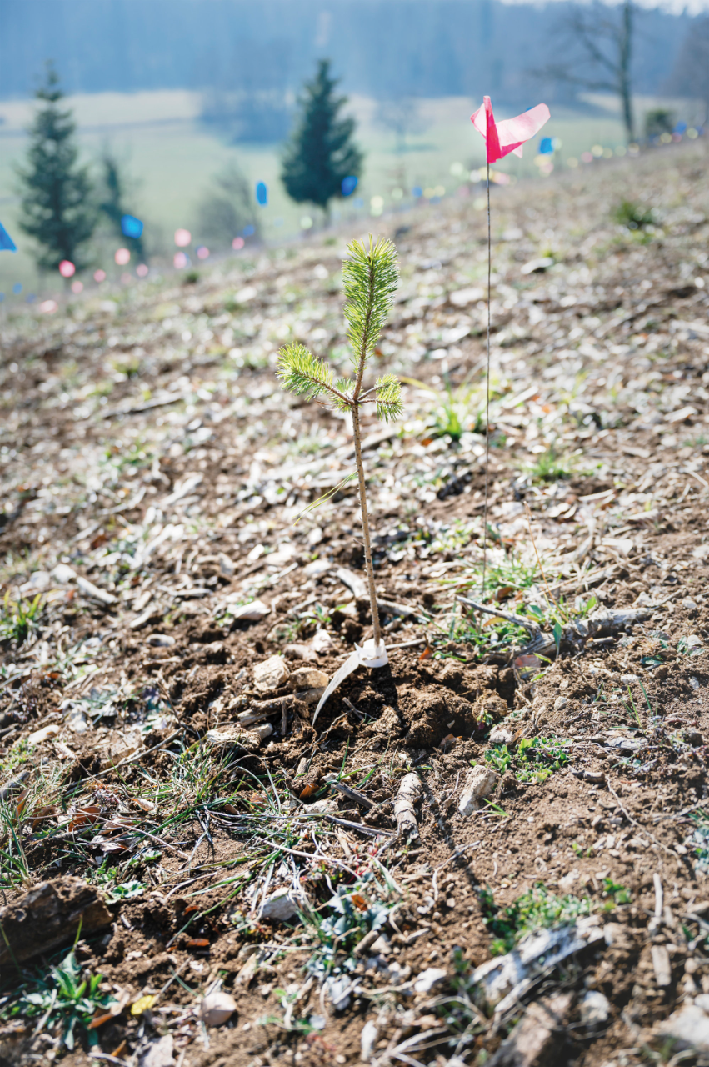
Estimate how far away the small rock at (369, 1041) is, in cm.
140.0
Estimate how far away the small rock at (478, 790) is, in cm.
187.2
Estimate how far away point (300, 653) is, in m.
2.523
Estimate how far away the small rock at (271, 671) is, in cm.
241.2
